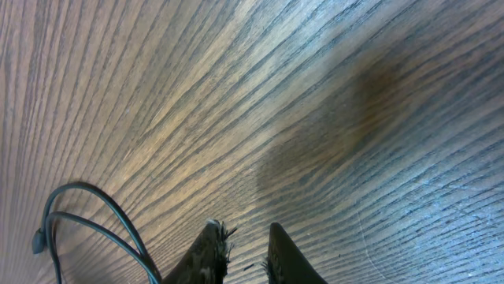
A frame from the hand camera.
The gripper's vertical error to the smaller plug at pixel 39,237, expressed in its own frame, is 12.2 cm down.
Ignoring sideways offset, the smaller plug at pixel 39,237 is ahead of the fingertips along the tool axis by 11.7 cm.
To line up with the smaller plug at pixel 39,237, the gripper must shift left.
